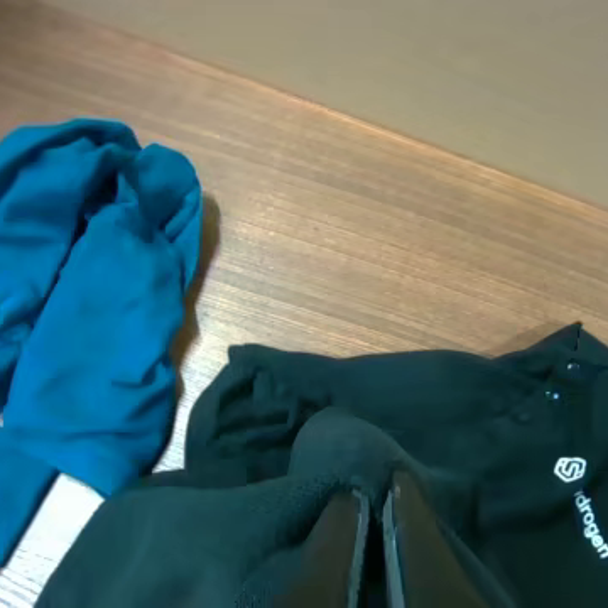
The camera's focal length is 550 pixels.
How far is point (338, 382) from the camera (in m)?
0.425
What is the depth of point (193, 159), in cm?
54.4
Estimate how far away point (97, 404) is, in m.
0.387
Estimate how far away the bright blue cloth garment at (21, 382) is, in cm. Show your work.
True size ≈ 28.5 cm
Opposite edges: (21, 129), (21, 532)
Apparent size = 532 − 129 = 403 px
Depth = focal length × true size / apparent size = 550 × 28.5 / 403 = 38.9 cm
